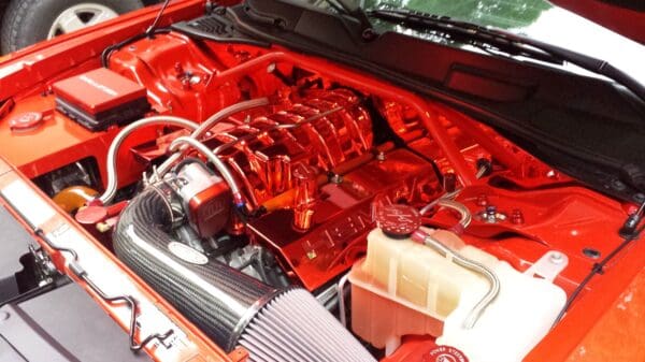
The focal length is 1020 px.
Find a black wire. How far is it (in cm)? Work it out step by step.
Location: (595, 272)
Edges: (552, 327), (643, 226)
Apparent span = √((643 − 552)² + (327 − 226)²) = 136 px
Actual span ≈ 27.2 cm
Depth = focal length × actual span / apparent span = 1020 × 27.2 / 136 = 204.0 cm
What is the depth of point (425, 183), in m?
2.577
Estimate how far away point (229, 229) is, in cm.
243.7
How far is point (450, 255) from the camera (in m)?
2.039
